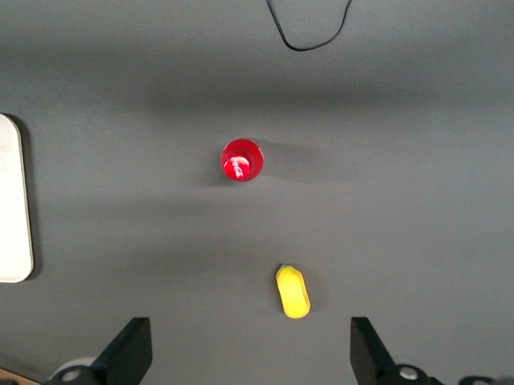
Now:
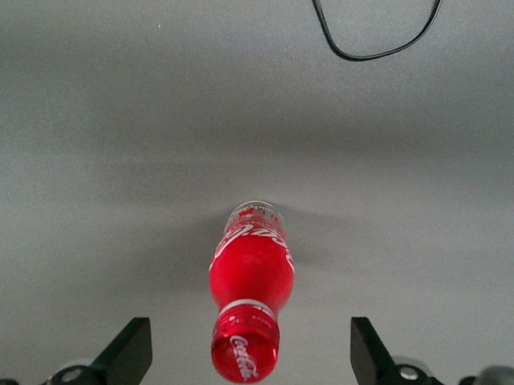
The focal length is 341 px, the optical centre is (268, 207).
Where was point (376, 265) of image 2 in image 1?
[321, 177]
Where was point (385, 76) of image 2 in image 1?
[318, 59]
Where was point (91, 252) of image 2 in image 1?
[146, 173]
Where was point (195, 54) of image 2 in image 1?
[207, 50]
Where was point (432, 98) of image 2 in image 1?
[347, 71]
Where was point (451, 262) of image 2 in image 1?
[368, 174]
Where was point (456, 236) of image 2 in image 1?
[370, 156]
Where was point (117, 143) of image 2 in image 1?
[162, 105]
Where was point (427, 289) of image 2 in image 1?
[354, 192]
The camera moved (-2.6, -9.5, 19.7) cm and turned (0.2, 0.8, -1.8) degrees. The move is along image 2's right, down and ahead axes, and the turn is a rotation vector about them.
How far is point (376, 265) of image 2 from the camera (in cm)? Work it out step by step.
In image 1: (321, 177)
Lens distortion: small
Corrected for the turn = (321, 177) rotated by (-0.2, -0.8, 1.8) degrees = (317, 180)
Shift in y = 180 − 265 = -85 px
Pixels from centre = 180 − 207 = -27 px
Depth = (focal length × move down − pixels from centre × move ahead) / shift = (341 × (-9.5) − (-27) × 19.7) / (-85) = (-3239.5 − (-531.9)) / (-85) = -2707.6 / (-85) = 31.9 cm
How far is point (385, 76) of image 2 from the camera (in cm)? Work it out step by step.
In image 1: (318, 59)
Lens distortion: small
Corrected for the turn = (318, 59) rotated by (-0.2, -0.8, 1.8) degrees = (318, 62)
Shift in x = 318 − 385 = -67 px
Pixels from centre = 318 − 268 = 50 px
Depth = (focal length × move right − pixels from centre × move ahead) / shift = (341 × (-2.6) − 50 × 19.7) / (-67) = (-886.6 − 985) / (-67) = -1871.6 / (-67) = 27.9 cm
